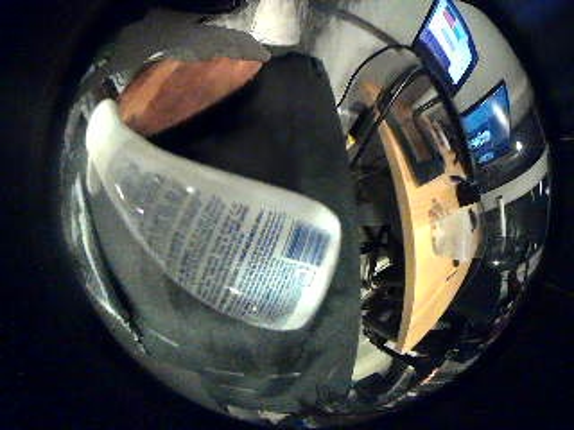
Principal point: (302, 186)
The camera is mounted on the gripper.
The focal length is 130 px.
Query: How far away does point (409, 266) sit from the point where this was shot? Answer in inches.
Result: 7.2
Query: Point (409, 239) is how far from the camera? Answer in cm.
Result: 19.6
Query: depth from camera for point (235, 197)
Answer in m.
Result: 0.063
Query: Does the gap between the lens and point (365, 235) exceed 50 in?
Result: no
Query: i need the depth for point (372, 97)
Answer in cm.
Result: 29.8
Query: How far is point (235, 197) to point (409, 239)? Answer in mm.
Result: 283
